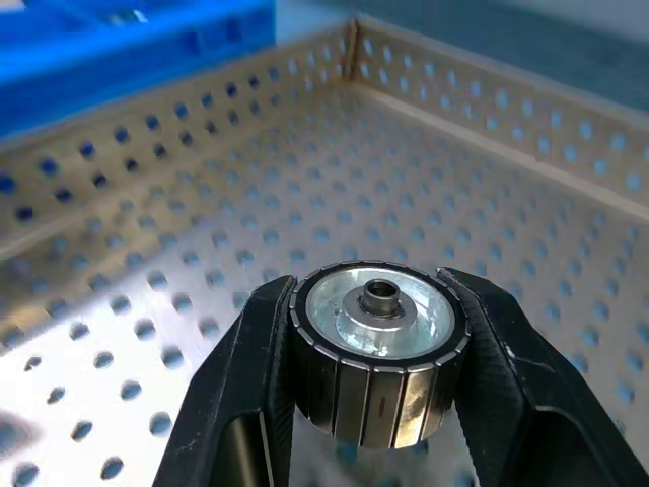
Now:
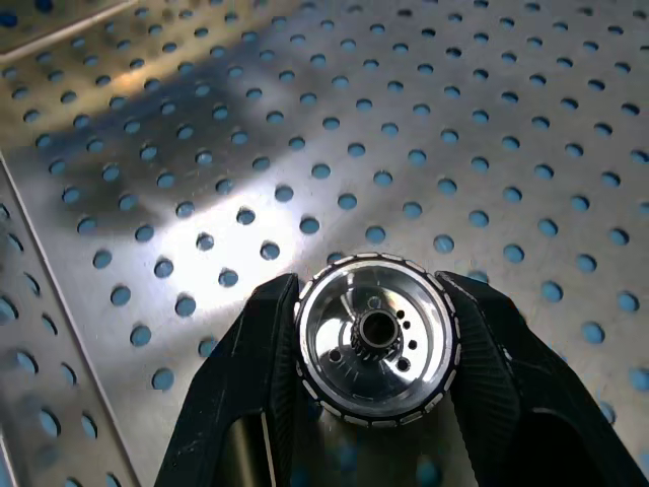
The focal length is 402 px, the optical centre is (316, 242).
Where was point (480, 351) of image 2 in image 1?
on the gripper
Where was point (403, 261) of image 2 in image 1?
moved
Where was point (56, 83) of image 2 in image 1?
out of view
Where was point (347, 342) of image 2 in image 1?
moved
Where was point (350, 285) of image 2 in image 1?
moved
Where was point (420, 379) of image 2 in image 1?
moved
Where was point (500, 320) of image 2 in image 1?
on the gripper
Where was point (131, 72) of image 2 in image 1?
out of view
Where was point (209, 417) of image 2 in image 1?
on the gripper
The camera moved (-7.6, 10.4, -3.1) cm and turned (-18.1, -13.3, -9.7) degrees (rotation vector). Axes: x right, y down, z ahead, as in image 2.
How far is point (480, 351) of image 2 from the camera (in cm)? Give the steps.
Match in image 1: it moves with the camera, so can't triangulate
Depth: about 7.5 cm
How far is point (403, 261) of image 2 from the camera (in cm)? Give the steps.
Match in image 1: it moved, so can't triangulate
Depth: about 8.9 cm
